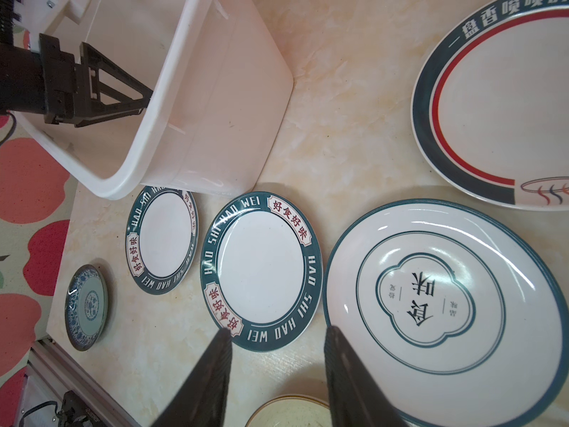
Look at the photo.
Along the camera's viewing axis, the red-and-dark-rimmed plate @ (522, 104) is 215 millimeters out.
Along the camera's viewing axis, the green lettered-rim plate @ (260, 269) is 316 millimeters out.
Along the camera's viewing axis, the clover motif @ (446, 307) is 223 millimeters out.
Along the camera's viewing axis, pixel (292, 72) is 326 millimeters out.
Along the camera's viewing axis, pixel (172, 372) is 367 millimeters out.
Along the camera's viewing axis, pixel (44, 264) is 589 millimeters out.
